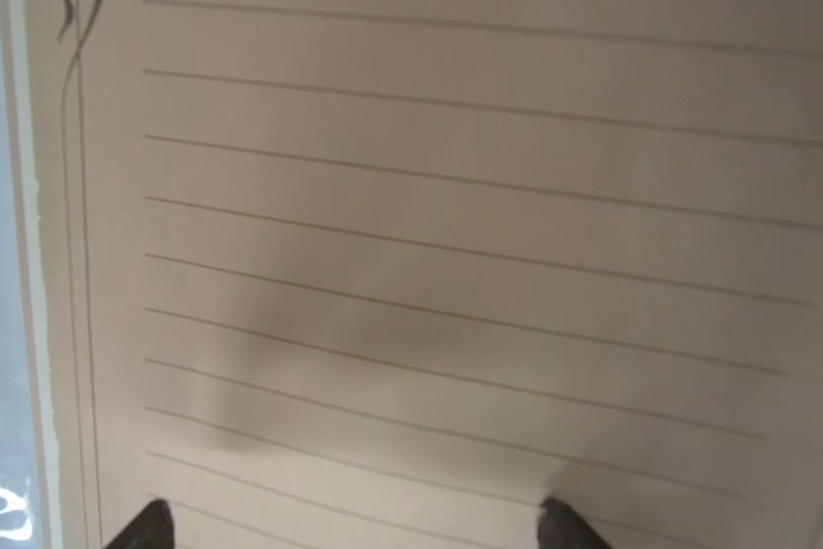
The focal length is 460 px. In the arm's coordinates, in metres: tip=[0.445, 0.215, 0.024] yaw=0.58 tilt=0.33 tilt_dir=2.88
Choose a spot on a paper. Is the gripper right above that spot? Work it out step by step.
Paper: at (523, 164)
Going straight down, the gripper lands at: (363, 493)
Error right in the picture ≈ 0.029 m
Error up in the picture ≈ 0.067 m
Picture right, in the arm's axes = (cos(yaw), sin(yaw)) = (cos(0.58), sin(0.58)) = (0.836, 0.548)
Picture up, in the arm's axes = (-sin(yaw), cos(yaw)) = (-0.548, 0.836)
Move = error right × picture right + error up × picture up = 0.029 × (0.836, 0.548) + 0.067 × (-0.548, 0.836) = (-0.012, 0.072) m
New position = tip + move = (0.445, 0.215) + (-0.012, 0.072) = (0.433, 0.287) m
Length of the move = √((-0.012)² + 0.072²) = 0.073 m
Lined up (within 0.02 m)? 0.073 ≥ 0.02, so no
